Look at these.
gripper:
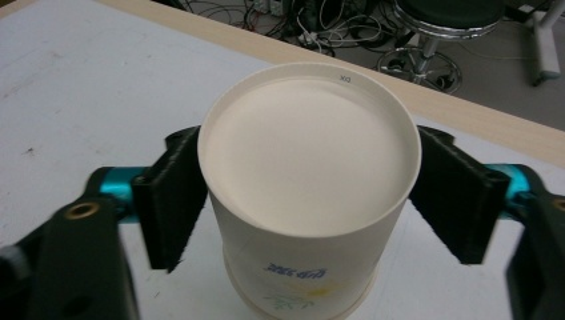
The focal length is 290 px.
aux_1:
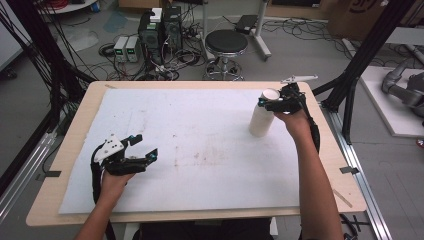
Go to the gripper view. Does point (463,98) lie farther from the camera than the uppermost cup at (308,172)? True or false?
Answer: true
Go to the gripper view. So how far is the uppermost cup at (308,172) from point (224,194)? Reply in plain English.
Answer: Roughly 2.6 cm.
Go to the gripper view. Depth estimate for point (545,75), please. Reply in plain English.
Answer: Depth: 125.9 cm.
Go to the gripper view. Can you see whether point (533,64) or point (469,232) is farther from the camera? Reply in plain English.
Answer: Looks like point (533,64).
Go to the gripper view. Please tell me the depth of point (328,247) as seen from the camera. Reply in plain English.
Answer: The camera is 7.4 cm from point (328,247).
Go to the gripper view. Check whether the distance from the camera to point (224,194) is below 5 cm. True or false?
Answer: false
